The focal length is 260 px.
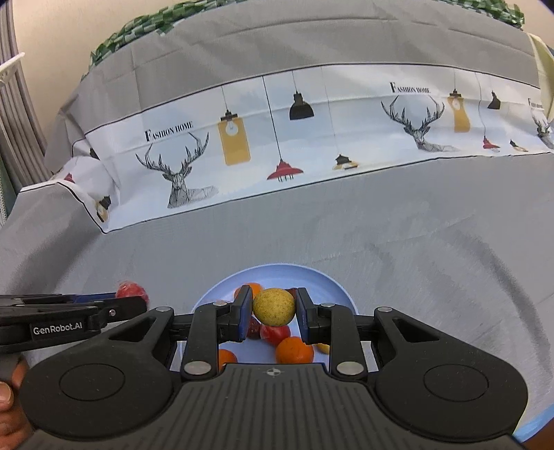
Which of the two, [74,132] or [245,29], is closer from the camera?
[245,29]

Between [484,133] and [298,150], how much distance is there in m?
0.581

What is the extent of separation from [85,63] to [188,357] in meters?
1.010

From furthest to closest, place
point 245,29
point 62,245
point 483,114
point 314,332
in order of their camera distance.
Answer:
point 483,114
point 245,29
point 62,245
point 314,332

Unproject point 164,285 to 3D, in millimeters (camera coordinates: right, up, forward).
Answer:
(-176, -84, 382)

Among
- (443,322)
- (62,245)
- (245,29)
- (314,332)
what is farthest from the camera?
(245,29)

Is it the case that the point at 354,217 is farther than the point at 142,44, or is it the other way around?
the point at 142,44

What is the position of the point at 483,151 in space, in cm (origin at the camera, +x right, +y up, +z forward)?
(58.0, 22.3, 51.7)

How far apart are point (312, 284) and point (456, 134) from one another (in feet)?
2.020

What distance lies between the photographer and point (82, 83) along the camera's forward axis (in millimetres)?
494

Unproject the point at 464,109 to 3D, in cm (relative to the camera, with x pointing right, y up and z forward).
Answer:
(53.7, 34.5, 52.3)

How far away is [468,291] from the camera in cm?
25.6

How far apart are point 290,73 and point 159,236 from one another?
464 millimetres

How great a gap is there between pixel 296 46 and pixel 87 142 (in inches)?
23.65

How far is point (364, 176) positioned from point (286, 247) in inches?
9.59

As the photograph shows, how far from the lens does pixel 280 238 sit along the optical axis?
41.6cm

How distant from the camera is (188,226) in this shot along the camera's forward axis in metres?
0.493

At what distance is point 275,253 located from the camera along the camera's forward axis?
15.41 inches

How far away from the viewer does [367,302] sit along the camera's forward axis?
0.292m

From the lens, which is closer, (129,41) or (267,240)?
(267,240)

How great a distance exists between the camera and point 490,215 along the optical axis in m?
0.340

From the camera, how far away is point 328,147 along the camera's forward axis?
0.586 metres

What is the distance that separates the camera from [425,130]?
0.561 m
